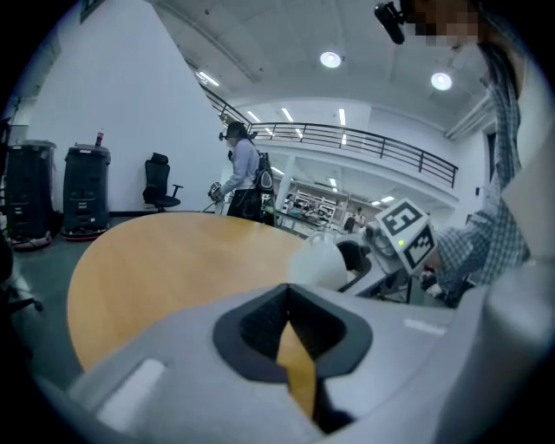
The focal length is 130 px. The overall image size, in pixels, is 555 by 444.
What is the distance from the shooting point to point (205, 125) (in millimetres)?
1908

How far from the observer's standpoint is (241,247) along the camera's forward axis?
488mm

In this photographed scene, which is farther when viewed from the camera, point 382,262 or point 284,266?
point 284,266

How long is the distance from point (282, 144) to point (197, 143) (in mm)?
2319

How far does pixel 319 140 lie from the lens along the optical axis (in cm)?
331.1

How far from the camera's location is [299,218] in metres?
1.731

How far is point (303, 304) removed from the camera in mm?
78

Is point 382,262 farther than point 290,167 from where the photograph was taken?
No

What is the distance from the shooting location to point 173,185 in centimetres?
173.0

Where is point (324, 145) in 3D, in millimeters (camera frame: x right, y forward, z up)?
(1144, 2982, 1926)

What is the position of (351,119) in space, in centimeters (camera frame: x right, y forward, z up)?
(251.0, 356.3, 355.5)

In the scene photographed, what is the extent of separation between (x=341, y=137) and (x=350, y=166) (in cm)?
96.6

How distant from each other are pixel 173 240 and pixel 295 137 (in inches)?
167.55

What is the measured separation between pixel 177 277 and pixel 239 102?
627.6 centimetres

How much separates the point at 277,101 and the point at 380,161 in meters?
3.872

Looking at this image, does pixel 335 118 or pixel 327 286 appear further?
pixel 335 118

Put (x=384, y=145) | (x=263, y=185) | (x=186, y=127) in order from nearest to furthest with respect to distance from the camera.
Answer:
(x=263, y=185) < (x=186, y=127) < (x=384, y=145)

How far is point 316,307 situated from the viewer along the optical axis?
0.068 metres

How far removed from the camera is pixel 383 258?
5.99 inches

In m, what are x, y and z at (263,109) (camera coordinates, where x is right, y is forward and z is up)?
(-0.698, 4.445, 4.601)

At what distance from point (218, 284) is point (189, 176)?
2.507 meters

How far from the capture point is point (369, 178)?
322.5 cm

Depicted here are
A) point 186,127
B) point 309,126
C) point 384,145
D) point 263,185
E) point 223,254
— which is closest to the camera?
point 223,254
